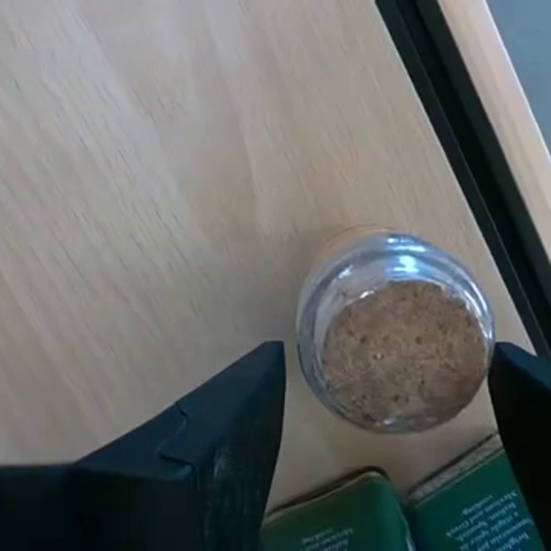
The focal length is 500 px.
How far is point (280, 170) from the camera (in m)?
0.14
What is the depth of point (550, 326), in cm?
16.5
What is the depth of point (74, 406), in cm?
14.8
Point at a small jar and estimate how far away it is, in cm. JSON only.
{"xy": [392, 312], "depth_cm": 8.9}
